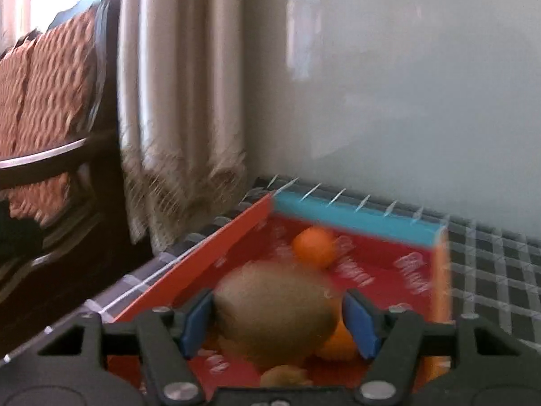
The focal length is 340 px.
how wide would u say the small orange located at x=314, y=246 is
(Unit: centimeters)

3.9 cm

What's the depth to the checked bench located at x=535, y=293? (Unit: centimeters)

27.1 cm

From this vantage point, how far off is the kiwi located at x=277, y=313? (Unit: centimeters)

12.0 cm

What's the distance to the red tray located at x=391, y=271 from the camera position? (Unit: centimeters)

29.5 cm

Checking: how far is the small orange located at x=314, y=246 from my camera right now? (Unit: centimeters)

28.8 cm

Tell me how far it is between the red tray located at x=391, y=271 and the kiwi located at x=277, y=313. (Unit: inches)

8.0 in

